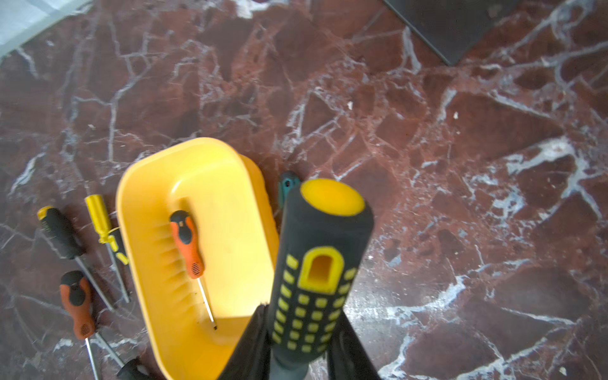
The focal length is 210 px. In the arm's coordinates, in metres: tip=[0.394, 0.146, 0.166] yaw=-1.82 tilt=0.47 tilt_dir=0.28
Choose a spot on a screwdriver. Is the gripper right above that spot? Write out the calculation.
Screwdriver: at (182, 224)
Where the gripper would land: (298, 312)
Gap right in the image ≈ -0.180 m
Gap up in the image ≈ -0.001 m
Image right, in the arm's axes = (cos(yaw), sin(yaw)) = (cos(-1.82), sin(-1.82)) = (-0.247, -0.969)
Image up, in the arm's axes = (-sin(yaw), cos(yaw)) = (0.969, -0.247)
Move = gap right × image right + gap up × image up = -0.180 × (-0.247, -0.969) + (-0.001) × (0.969, -0.247) = (0.043, 0.175) m
New position = tip + move = (0.394, 0.146) + (0.043, 0.175) = (0.437, 0.321) m
Length of the move = √(0.043² + 0.175²) = 0.180 m
Lined up (within 0.02 m)? 0.180 ≥ 0.02, so no
